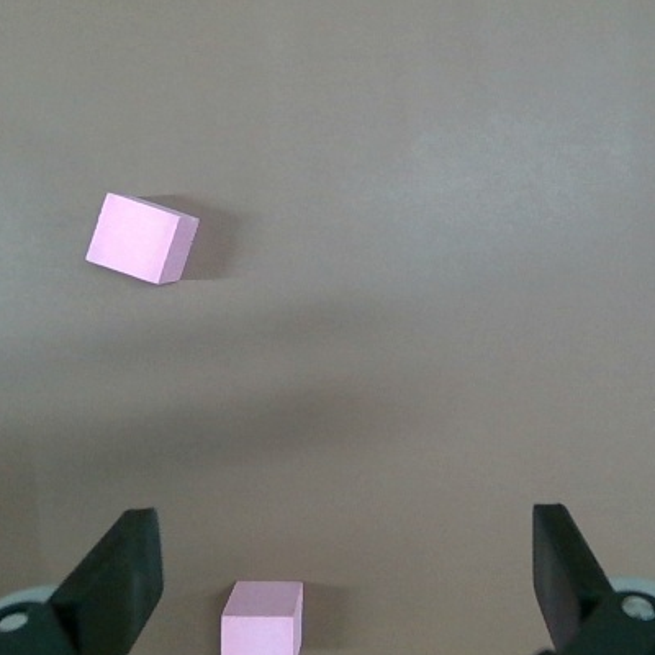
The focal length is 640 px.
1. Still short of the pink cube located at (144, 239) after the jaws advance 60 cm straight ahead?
no
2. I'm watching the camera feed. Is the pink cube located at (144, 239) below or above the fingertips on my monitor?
above
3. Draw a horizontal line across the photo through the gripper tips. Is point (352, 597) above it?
no
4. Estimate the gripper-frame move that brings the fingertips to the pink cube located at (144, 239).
left 18.6 cm; up 5.5 cm; forward 36.2 cm
